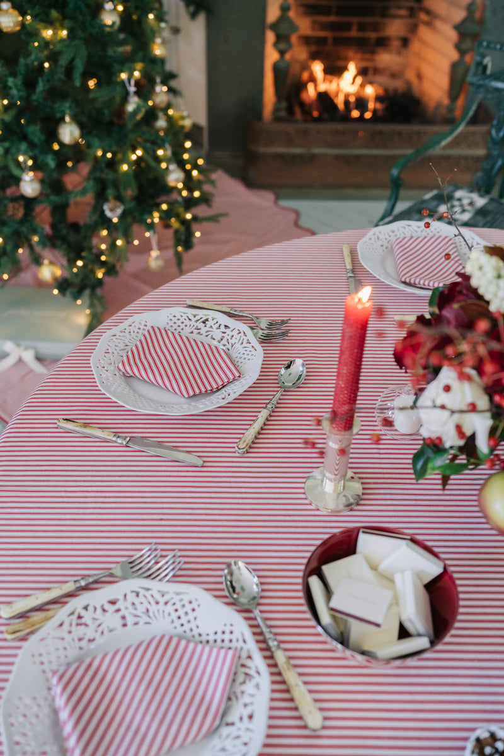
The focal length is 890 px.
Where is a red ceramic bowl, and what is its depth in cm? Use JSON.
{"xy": [435, 590], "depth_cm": 84.8}
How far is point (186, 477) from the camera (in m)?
1.008
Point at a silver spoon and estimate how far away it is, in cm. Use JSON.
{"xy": [249, 600], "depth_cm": 87.2}
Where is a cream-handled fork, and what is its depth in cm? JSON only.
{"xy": [45, 616], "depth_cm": 85.4}
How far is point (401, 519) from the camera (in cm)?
96.6
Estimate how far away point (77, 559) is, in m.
0.917
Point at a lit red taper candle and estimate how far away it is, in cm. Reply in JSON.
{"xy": [351, 358], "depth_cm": 84.8}
